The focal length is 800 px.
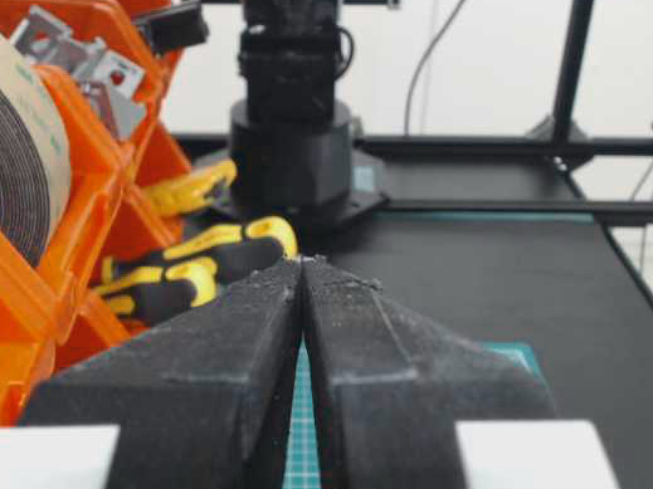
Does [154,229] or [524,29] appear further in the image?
[524,29]

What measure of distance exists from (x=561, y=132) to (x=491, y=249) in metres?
0.32

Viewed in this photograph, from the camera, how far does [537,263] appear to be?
0.73m

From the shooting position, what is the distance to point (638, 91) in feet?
4.71

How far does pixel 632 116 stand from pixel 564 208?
73.0 cm

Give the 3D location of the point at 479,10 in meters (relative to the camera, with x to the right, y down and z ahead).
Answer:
(0.262, -0.400, 1.367)

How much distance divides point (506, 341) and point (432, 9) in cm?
86.9

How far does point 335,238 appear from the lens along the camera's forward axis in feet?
2.50

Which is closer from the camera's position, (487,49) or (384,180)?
(384,180)

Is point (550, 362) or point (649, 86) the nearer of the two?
point (550, 362)

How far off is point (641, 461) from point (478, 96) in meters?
1.02

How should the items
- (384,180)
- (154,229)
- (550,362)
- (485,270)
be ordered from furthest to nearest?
(384,180) > (485,270) > (550,362) > (154,229)

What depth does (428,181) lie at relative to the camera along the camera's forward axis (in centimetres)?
90.0

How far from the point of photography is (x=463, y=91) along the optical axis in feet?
4.72

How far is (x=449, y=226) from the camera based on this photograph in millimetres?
781

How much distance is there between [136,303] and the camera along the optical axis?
383 mm

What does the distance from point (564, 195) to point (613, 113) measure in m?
0.66

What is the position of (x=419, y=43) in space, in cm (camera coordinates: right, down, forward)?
(16.0, -34.7, 137.9)

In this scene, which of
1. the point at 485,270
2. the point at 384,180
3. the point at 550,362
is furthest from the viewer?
the point at 384,180

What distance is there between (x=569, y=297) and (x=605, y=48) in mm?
864

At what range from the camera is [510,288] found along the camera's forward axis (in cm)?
68.8

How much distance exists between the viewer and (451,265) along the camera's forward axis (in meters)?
0.72

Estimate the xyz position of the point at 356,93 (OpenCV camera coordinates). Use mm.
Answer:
(54, -268, 1423)
